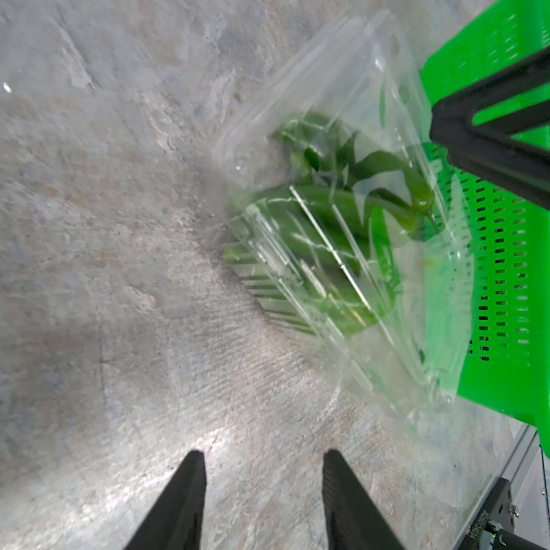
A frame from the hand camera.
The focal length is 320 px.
how much distance between gripper fingers and the green basket at (532, 364)
Answer:
20.9cm.
